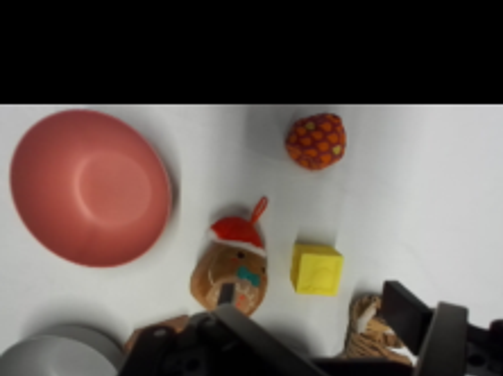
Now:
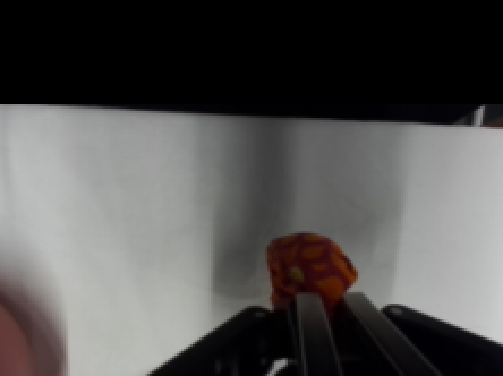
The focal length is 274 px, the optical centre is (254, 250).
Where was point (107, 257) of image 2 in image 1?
[206, 130]
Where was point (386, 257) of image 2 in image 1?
[362, 138]
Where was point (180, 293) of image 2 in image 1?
[245, 155]
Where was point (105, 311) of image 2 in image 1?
[203, 164]
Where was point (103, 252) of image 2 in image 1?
[203, 127]
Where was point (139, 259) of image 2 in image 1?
[223, 133]
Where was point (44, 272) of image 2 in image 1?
[169, 138]
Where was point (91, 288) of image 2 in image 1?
[196, 149]
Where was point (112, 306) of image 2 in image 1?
[207, 161]
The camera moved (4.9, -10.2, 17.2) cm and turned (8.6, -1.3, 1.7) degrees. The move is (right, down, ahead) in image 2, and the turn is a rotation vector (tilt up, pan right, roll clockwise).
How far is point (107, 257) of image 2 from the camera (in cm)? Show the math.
In image 1: (206, 130)
Lens distortion: small
Corrected for the turn = (206, 130) rotated by (-8.6, 1.3, -1.7) degrees = (212, 178)
Disparity in x = 212 - 107 = 105 px
Pixels from centre = 212 - 254 = -42 px
Depth = (focal length · move right - pixels from centre · move ahead) / disparity = (274 · 4.9 - (-42) · 17.2) / 105 = (1342.6 - (-722.4)) / 105 = 2065 / 105 = 19.7 cm
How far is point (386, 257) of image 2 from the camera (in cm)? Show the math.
In image 1: (362, 138)
Lens distortion: small
Corrected for the turn = (362, 138) rotated by (-8.6, 1.3, -1.7) degrees = (361, 180)
Disparity in y = 180 - 257 = -77 px
Pixels from centre = 180 - 250 = -70 px
Depth = (focal length · move down - pixels from centre · move ahead) / disparity = (274 · (-10.2) - (-70) · 17.2) / (-77) = (-2794.8 - (-1204)) / (-77) = -1590.8 / (-77) = 20.7 cm
